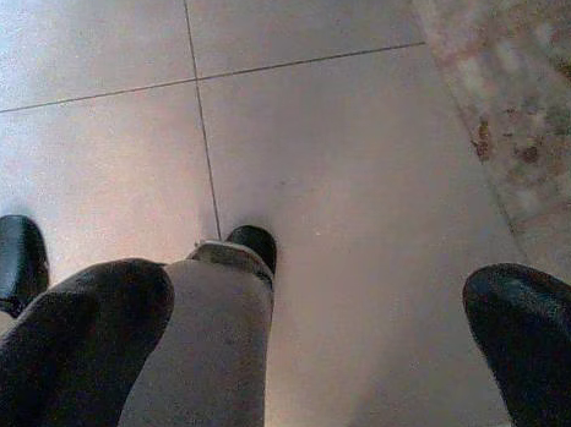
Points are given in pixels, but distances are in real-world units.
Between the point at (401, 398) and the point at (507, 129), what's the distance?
Roughly 36.7cm in a straight line.
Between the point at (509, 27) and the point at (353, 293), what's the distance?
Roughly 38.3cm in a straight line.
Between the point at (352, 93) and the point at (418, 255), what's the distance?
Roughly 21.9cm in a straight line.
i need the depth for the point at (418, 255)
Looks like 62.5cm.
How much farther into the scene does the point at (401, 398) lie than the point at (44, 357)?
56.4cm.
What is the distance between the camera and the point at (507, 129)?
62.6cm, roughly.
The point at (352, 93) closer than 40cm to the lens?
no
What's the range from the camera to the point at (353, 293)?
Estimated at 62.2cm.
